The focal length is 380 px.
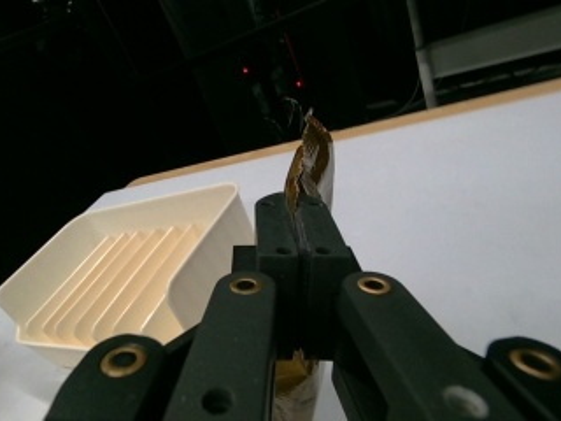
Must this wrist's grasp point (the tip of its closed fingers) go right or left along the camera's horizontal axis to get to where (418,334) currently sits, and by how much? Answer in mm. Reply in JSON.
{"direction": "right", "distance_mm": 20}

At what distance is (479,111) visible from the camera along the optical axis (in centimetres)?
43.6

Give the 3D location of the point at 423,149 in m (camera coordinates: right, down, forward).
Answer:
(0.151, -0.064, 0.415)

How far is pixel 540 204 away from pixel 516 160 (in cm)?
6.6

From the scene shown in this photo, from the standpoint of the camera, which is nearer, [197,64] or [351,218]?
[351,218]

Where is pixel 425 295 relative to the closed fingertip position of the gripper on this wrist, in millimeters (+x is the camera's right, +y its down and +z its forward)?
(97, 51, 152)

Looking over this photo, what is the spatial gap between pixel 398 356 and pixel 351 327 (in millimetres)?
14

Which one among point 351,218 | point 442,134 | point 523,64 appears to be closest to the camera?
point 351,218

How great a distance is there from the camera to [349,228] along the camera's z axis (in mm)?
354

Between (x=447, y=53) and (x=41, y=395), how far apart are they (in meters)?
1.698

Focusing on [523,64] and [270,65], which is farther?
[270,65]

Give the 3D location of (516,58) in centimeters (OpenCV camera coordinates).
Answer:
(89.5, -57.9, 150.9)

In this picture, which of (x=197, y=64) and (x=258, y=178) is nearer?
(x=258, y=178)

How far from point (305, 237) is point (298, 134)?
2.058 m

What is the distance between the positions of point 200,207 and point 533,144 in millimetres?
300

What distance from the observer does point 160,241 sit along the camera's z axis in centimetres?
34.0

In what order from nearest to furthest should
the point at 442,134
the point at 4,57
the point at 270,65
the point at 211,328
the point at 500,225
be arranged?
the point at 211,328 < the point at 500,225 < the point at 442,134 < the point at 4,57 < the point at 270,65

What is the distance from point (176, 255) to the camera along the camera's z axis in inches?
12.75

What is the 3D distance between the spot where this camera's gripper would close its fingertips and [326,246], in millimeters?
31

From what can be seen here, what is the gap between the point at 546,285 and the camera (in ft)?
0.785

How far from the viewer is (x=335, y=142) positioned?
0.513 m

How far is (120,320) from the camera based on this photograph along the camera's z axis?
266 millimetres

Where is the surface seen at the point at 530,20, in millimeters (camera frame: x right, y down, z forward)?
(890, -682, 1421)

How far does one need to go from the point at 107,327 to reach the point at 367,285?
26.3cm

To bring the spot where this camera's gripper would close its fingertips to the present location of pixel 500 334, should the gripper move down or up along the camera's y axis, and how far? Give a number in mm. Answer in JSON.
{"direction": "down", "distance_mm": 64}

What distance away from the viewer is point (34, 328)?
1.067 ft

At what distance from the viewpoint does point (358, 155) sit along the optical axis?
461 millimetres
